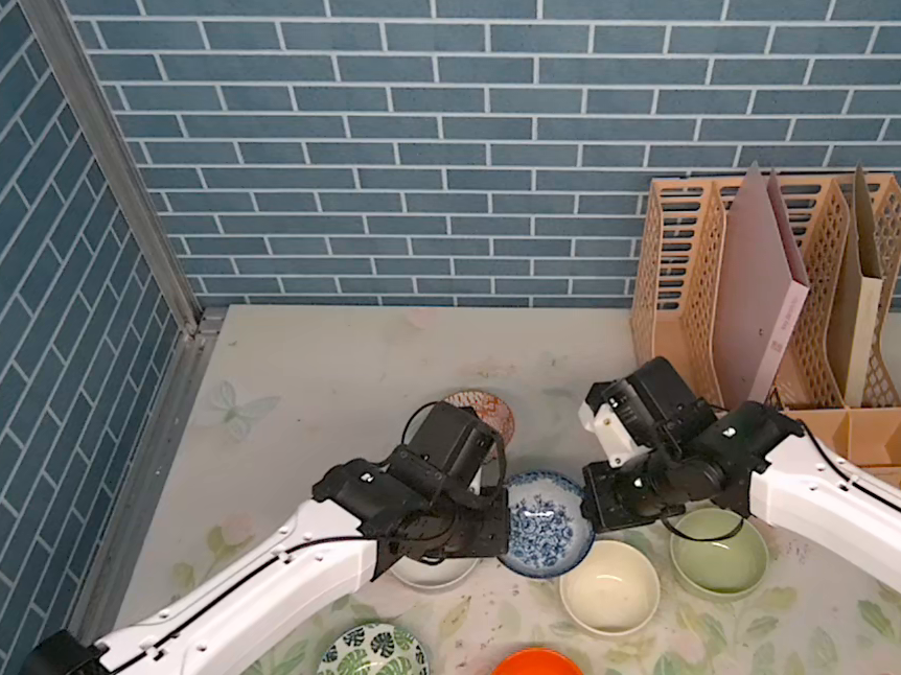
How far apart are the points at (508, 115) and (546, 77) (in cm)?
7.2
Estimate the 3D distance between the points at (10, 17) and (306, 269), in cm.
47.7
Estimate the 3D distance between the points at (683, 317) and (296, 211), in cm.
60.5
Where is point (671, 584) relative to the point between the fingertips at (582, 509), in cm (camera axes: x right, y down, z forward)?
11.6, 11.0, 10.5
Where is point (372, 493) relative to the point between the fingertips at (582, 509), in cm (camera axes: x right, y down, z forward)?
-17.7, -5.4, -25.3
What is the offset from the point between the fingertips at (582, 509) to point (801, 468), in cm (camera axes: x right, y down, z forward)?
14.0, -7.6, -27.3
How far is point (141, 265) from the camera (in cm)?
114.2
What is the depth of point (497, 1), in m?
0.889
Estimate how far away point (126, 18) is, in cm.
90.4
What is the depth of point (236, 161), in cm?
105.7
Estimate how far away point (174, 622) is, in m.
0.461
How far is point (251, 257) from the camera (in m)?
1.185
